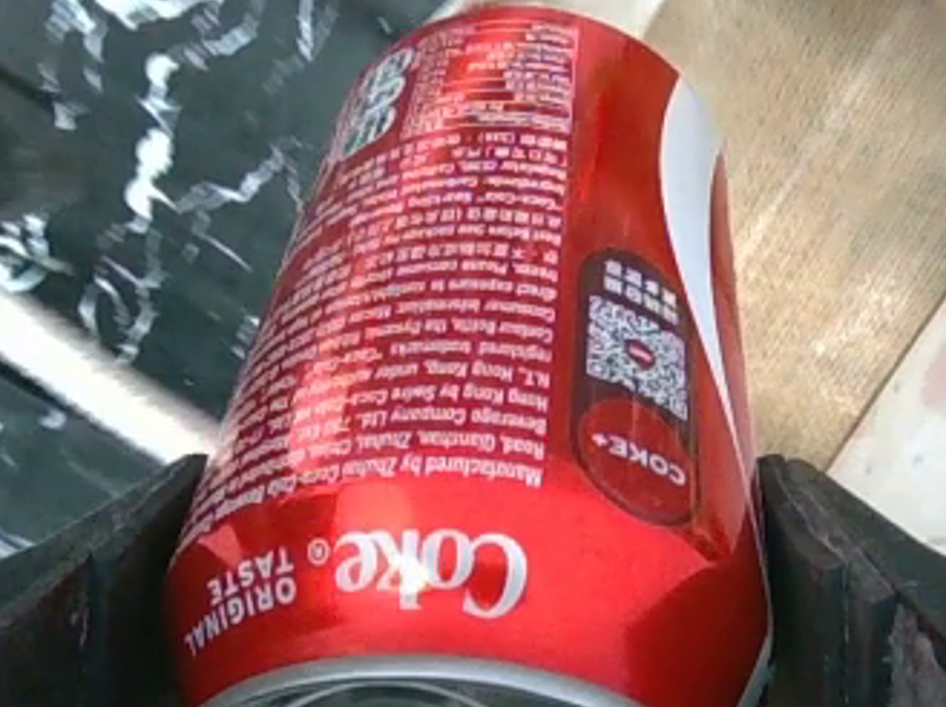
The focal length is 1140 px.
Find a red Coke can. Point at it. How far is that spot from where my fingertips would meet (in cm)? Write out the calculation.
Where the fingertips would meet: pixel (489, 477), depth ≈ 14.9 cm
Red Coke can: pixel (484, 403), depth ≈ 11.1 cm
Ahead = object depth - fingertip depth = 11.1 - 14.9 = -3.8 cm
Right of the fingertips ≈ 0.2 cm
Down from the fingertips ≈ -1.1 cm
Straight-line distance = sqrt(ahead^2 + right^2 + down^2) = sqrt((-3.8)^2 + 0.2^2 + (-1.1)^2) = 4.0 cm
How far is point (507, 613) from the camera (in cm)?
9.9
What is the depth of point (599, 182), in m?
0.140
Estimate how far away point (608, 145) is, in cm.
14.6
